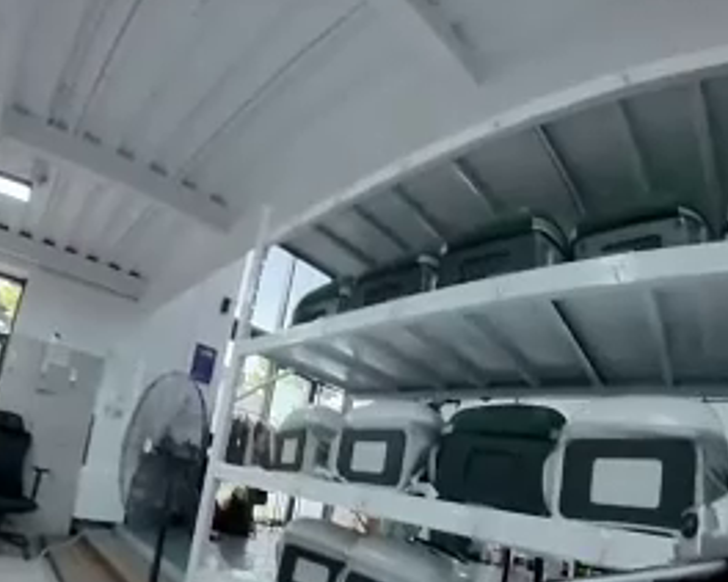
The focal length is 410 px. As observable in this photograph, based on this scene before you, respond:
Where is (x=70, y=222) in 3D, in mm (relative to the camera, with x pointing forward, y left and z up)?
(3288, 2521, 791)

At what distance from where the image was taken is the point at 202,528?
1.128m

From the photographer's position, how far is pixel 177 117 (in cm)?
235.5

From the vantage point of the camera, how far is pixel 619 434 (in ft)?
2.246

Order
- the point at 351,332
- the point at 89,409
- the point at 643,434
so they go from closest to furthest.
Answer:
1. the point at 643,434
2. the point at 351,332
3. the point at 89,409

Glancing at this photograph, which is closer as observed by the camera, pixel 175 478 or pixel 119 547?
pixel 175 478

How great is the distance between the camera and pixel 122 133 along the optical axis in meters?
2.438

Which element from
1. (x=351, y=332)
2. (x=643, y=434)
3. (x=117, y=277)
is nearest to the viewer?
(x=643, y=434)

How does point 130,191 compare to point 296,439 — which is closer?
point 296,439

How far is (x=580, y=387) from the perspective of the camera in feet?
3.878

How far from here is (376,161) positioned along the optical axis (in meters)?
2.220

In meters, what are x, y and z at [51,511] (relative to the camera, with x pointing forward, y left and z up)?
(2.585, 2.711, -1.763)

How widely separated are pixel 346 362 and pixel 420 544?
0.632 m

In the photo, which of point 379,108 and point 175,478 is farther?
point 379,108

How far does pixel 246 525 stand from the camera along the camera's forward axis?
3.459 metres

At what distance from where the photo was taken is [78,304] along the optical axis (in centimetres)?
366.3

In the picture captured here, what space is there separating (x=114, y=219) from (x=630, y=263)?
3.670 metres

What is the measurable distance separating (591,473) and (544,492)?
0.108 meters

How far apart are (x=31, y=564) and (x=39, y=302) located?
99.12 inches

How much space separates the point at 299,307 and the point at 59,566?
256.4 cm

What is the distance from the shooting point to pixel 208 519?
1145 mm

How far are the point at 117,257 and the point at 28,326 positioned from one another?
3.711 feet

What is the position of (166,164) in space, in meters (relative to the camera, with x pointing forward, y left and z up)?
(2.710, 1.257, 0.919)
